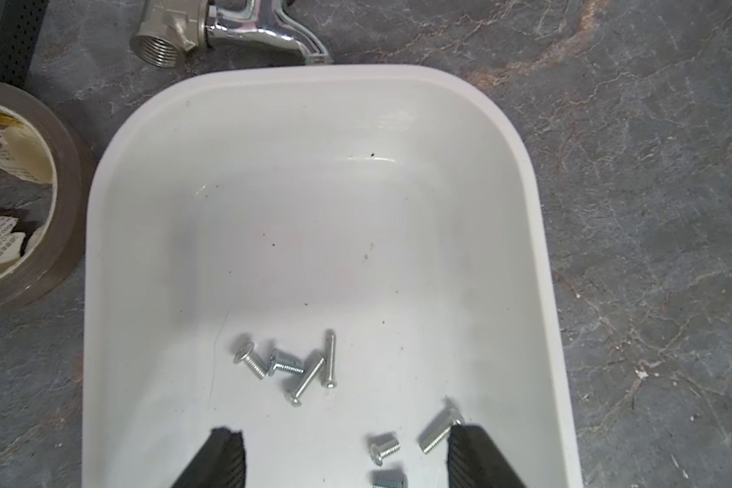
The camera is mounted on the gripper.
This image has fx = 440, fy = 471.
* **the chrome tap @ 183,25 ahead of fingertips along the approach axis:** 16 centimeters
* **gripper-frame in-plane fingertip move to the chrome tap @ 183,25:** 7 centimeters to the left and 7 centimeters up
